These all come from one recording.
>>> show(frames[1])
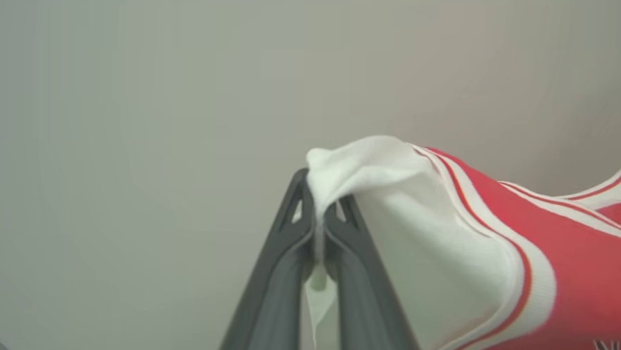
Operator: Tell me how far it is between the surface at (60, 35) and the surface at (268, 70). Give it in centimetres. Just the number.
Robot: 18.5
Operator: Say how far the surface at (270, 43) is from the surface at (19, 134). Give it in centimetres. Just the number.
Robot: 25.2
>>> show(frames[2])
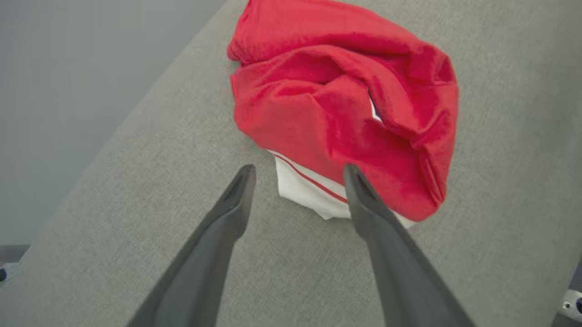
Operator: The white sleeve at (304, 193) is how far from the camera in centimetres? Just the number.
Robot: 18.9
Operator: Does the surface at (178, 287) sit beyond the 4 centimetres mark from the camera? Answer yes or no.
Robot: Yes.
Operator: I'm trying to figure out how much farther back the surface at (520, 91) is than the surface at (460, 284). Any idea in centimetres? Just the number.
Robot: 3.1
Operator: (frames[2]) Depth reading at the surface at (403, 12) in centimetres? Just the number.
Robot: 24.7
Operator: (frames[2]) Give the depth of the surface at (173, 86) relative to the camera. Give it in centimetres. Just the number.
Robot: 28.0
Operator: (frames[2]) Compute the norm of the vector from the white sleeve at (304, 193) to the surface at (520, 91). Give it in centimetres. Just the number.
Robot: 23.9
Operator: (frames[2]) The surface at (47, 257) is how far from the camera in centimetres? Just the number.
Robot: 24.1
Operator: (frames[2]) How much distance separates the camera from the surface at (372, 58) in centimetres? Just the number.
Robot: 16.5
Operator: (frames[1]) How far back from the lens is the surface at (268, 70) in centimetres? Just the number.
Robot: 32.0
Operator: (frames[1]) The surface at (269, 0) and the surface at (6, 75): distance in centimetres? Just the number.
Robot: 24.6
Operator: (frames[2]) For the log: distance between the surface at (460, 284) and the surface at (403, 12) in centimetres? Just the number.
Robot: 28.2
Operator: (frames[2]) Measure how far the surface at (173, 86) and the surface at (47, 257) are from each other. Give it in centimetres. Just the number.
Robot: 25.2
